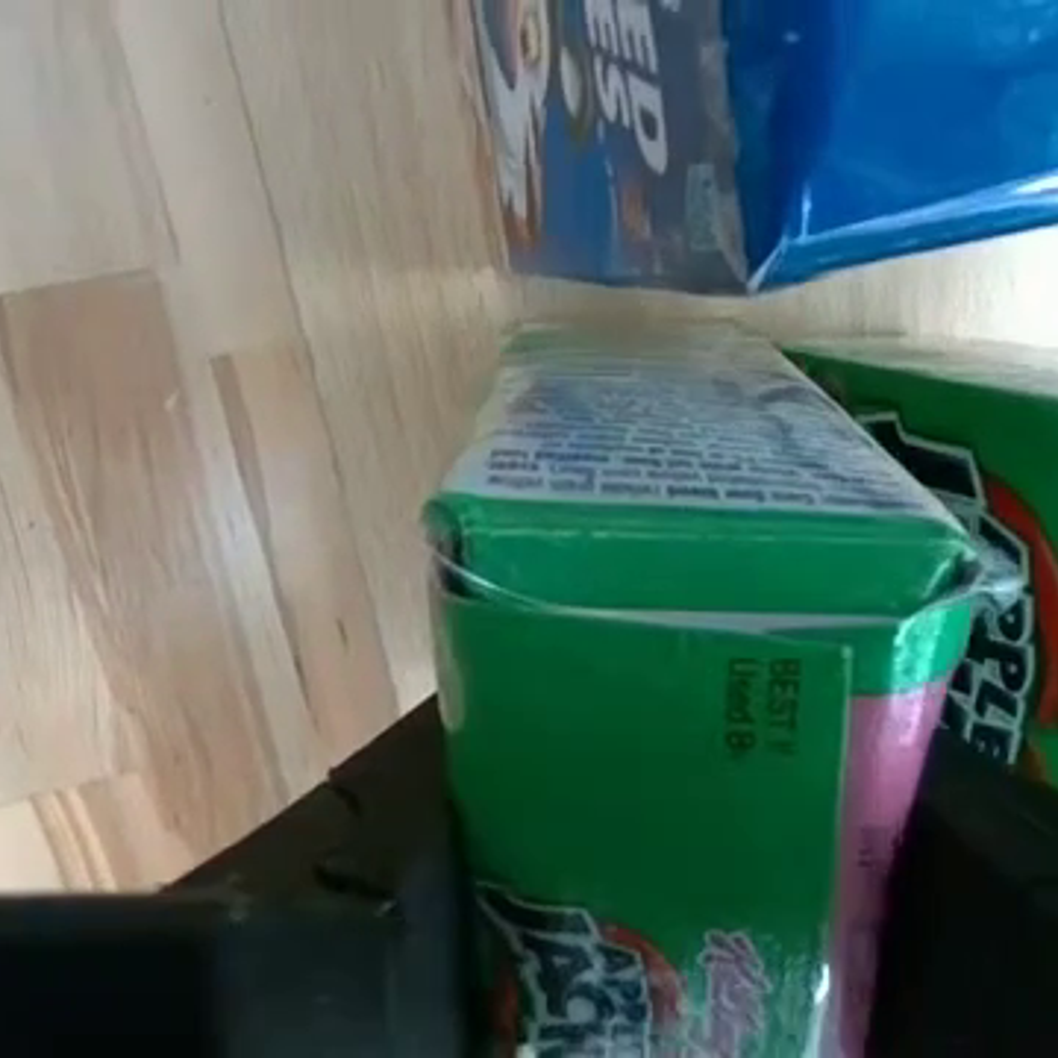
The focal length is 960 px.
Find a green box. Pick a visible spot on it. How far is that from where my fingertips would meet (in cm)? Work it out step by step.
Where the fingertips would meet: pixel (655, 697), depth: about 10.9 cm
Green box: pixel (712, 577), depth: about 6.6 cm
Forward = object depth - fingertip depth = 6.6 - 10.9 = -4.3 cm
Right of the fingertips: about 0.0 cm
Down from the fingertips: about -1.6 cm
Straight-line distance = sqrt(forward^2 + right^2 + down^2) = sqrt((-4.3)^2 + 0.0^2 + (-1.6)^2) = 4.6 cm
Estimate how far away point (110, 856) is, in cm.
24.8
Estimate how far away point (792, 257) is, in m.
0.070
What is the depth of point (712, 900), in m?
0.072
